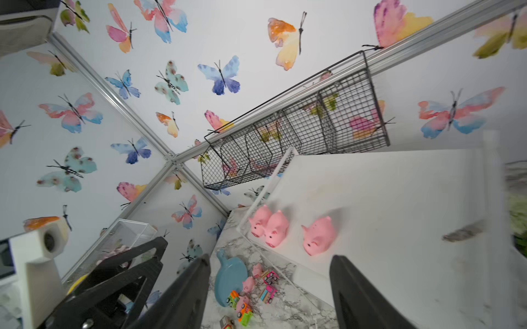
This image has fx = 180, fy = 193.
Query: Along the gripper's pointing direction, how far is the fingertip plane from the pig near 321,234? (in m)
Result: 0.106 m.
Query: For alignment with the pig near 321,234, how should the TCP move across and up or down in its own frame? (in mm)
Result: Right by 69 mm; down by 88 mm.
